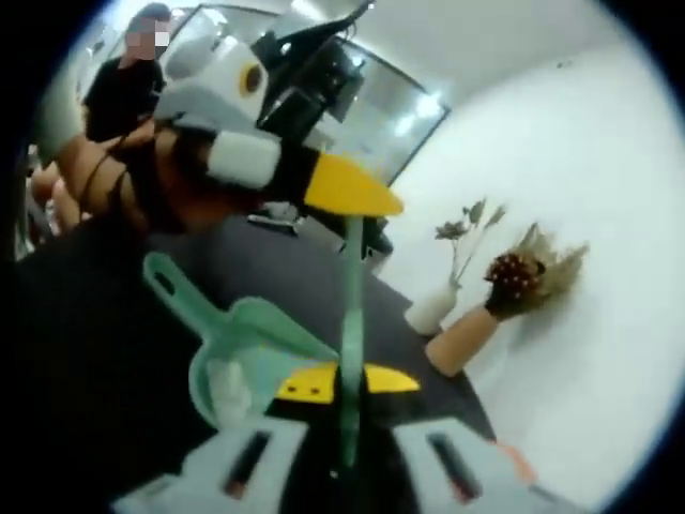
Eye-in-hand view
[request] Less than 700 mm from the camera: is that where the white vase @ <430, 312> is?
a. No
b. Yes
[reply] b.
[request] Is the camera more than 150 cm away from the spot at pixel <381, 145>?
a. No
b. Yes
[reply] b.
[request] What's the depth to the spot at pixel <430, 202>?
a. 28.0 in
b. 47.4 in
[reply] b.
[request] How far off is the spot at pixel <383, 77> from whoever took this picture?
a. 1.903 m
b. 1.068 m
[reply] a.
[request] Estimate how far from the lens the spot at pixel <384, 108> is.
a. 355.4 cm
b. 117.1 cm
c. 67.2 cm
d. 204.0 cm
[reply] d.
